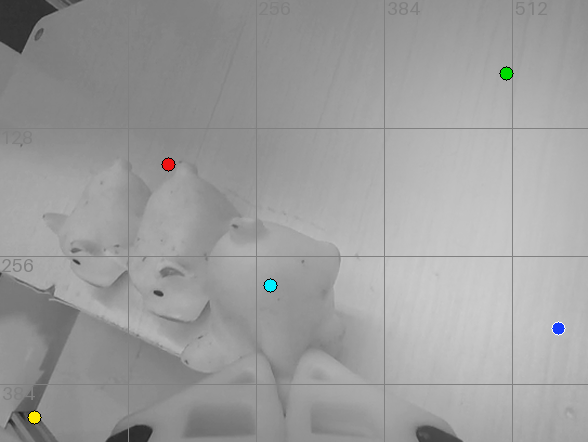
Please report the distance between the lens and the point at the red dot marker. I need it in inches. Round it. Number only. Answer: 7
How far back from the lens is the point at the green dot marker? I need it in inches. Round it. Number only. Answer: 4
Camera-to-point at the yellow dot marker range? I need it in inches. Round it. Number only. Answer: 30
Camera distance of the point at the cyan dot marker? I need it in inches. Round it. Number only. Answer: 3
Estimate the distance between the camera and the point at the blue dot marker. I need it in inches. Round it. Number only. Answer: 3
